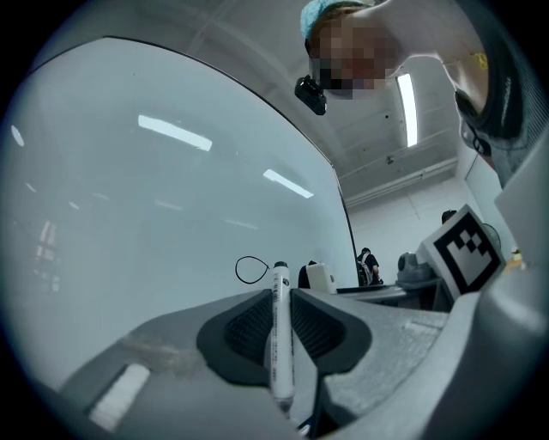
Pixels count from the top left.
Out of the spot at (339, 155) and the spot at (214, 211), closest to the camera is the spot at (214, 211).
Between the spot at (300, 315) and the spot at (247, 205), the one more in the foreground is the spot at (300, 315).
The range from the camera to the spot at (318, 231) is 309 mm.
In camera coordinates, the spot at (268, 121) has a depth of 295 mm.
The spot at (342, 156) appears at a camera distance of 2302 mm.
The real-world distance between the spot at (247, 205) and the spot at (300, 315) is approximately 150 mm.
